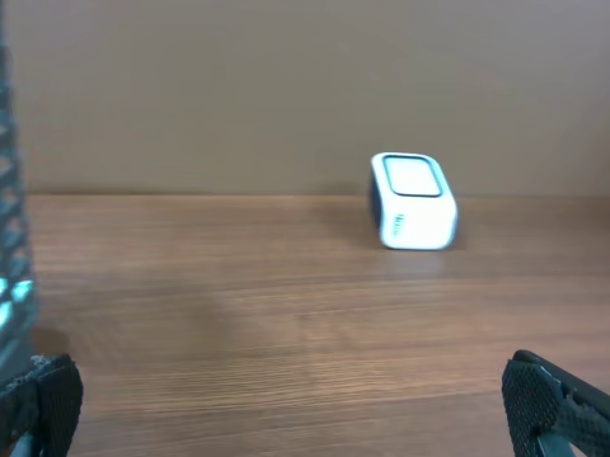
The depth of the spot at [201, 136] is 58.5 centimeters.
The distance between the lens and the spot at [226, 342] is 35.6 centimeters.
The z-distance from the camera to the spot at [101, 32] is 50.2 centimeters.
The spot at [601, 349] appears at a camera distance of 38.5 centimeters.
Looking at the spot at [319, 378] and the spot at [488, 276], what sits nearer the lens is the spot at [319, 378].
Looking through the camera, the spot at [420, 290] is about 44.6 centimeters away.
